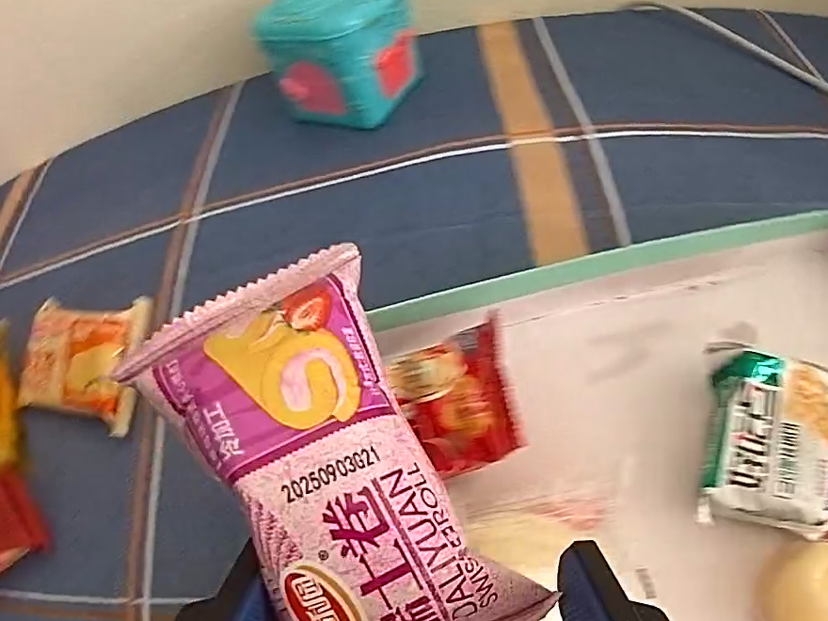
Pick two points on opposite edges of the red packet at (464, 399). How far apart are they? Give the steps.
Physical size ≈ 4.6 cm
Edge pixels: (439, 343), (492, 461)
Size in pixels = √((492 − 439)² + (461 − 343)²) = 129 px
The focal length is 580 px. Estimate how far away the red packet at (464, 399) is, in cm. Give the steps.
Depth = focal length × physical size ÷ size in pixels = 580 × 4.6 ÷ 129 = 20.7 cm
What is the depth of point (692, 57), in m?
0.319
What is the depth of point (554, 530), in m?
0.188
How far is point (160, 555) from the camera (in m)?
0.242
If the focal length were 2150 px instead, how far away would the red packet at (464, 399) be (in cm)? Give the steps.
Depth = focal length × physical size ÷ size in pixels = 2150 × 4.6 ÷ 129 = 76.7 cm
